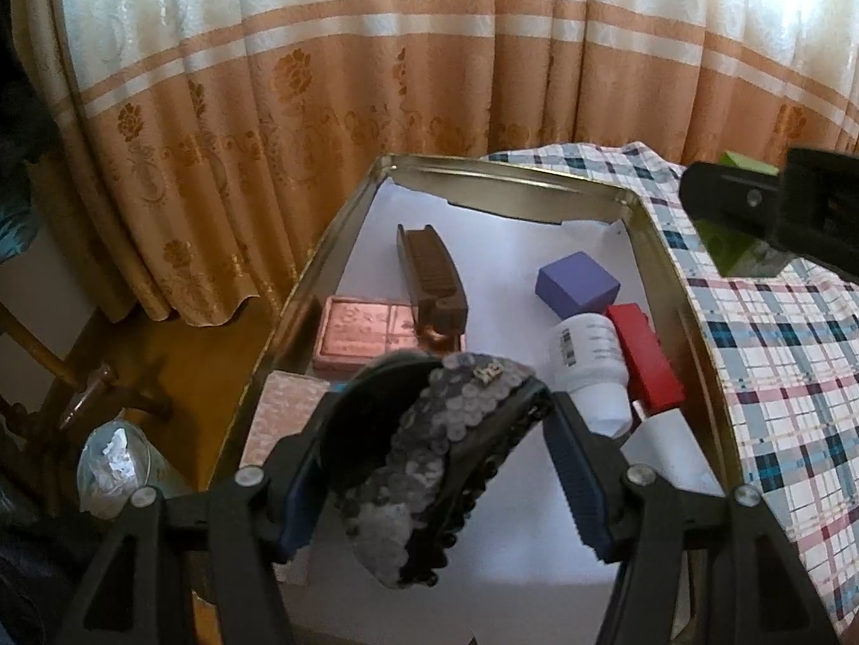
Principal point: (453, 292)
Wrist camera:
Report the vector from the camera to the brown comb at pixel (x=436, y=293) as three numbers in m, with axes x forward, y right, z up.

(0.181, -0.004, 0.004)

